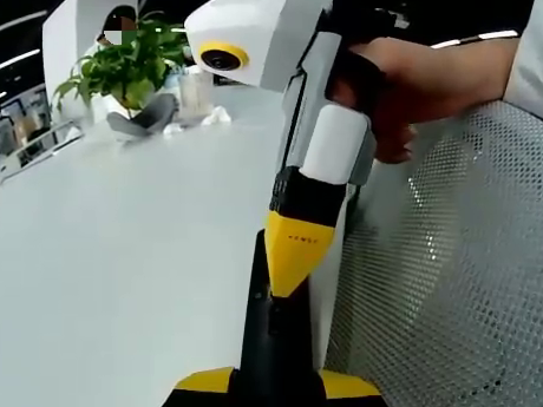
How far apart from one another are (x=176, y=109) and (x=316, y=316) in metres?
0.59

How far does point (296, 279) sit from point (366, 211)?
0.14 meters

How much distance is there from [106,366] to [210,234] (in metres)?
0.14

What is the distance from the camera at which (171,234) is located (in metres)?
0.22

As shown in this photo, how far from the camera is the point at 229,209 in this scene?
249 mm

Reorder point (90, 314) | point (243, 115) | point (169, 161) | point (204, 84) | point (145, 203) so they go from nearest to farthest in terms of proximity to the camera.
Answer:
point (90, 314) → point (145, 203) → point (169, 161) → point (204, 84) → point (243, 115)

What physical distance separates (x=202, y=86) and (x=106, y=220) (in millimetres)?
404

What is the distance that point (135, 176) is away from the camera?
1.095 ft

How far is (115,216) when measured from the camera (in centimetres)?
24.8

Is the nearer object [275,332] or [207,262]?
[275,332]

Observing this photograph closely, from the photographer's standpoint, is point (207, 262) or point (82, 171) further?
point (82, 171)

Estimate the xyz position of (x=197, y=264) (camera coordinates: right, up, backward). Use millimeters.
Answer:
(-58, -46, -184)

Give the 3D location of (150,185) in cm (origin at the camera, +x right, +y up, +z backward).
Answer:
(-16.0, 2.8, -30.4)

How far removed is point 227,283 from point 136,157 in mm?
353

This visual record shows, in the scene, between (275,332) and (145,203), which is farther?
(145,203)

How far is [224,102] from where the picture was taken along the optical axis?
841 millimetres

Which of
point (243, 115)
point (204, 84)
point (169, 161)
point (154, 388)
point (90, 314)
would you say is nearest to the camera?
point (154, 388)

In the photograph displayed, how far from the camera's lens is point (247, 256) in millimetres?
191

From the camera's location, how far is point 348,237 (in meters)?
0.23

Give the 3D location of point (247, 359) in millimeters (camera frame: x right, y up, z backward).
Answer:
(-12, -71, -99)

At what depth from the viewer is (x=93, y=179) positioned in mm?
346

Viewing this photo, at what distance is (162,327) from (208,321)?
3.2cm

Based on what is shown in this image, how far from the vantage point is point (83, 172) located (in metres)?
0.39
